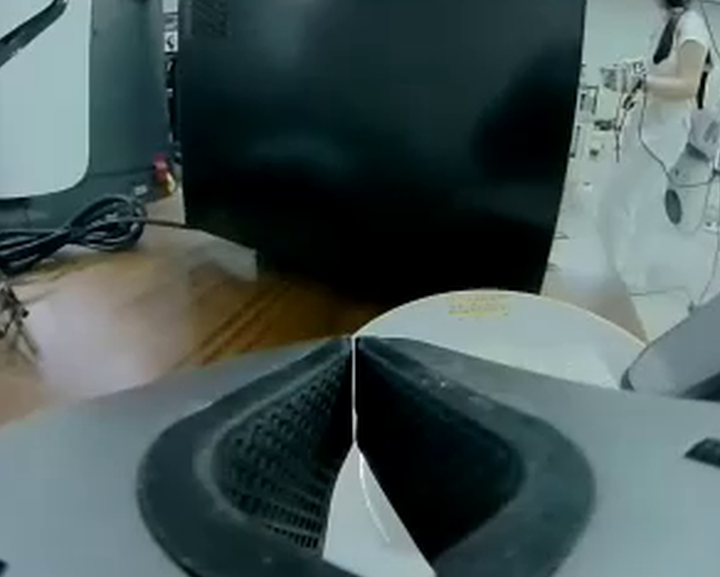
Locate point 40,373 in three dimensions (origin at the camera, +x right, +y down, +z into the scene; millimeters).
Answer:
(-215, 75, 221)

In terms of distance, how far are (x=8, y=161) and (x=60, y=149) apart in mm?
174

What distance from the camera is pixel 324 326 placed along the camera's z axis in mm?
317

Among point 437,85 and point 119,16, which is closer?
point 437,85

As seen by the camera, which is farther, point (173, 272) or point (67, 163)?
point (67, 163)

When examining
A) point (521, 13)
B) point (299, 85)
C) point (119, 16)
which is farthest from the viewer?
point (119, 16)

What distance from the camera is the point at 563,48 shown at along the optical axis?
0.20 m

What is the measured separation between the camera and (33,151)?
0.90 meters

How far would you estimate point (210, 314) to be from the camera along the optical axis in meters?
0.31

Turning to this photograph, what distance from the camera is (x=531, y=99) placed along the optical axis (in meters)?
0.23

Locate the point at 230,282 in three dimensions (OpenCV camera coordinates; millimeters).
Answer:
(-125, -2, 359)

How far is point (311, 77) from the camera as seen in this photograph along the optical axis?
10.72 inches

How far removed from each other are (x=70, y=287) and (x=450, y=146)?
36.5cm

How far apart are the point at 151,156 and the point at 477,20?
1364 mm

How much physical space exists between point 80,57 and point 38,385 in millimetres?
1228

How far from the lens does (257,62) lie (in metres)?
0.28

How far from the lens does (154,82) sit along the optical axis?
1117 mm
